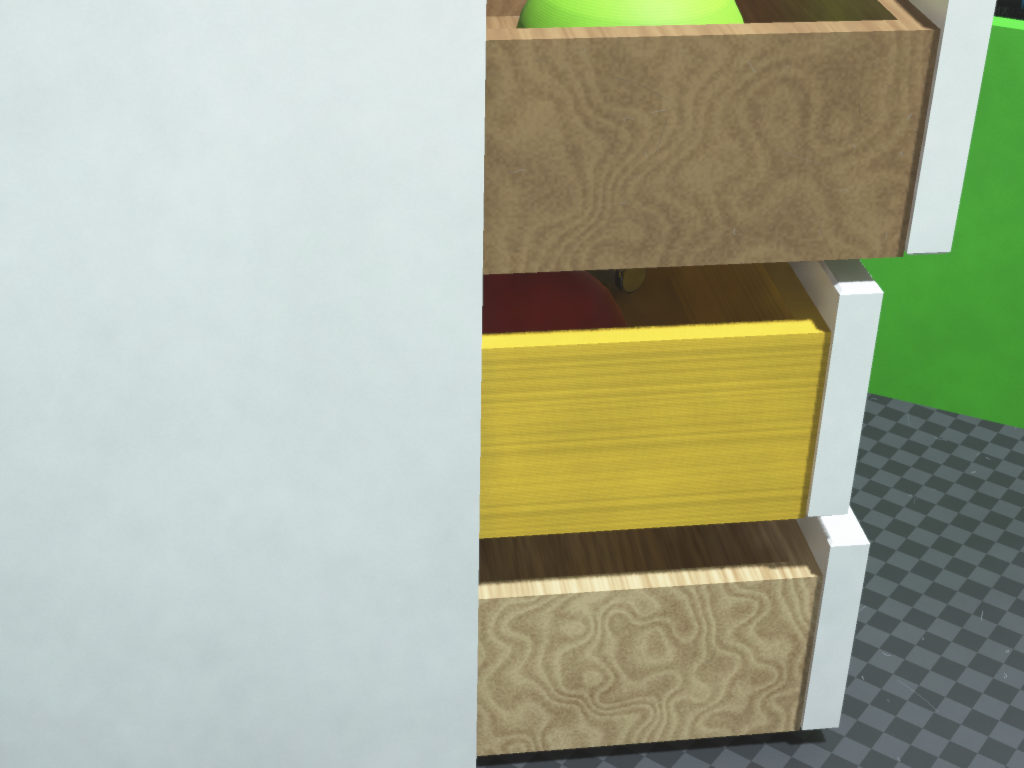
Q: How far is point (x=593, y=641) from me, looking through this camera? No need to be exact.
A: About 48 cm
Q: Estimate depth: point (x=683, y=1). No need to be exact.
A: About 42 cm
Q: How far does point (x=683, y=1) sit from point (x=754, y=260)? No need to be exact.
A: About 7 cm
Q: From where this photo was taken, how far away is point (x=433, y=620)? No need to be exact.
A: About 45 cm
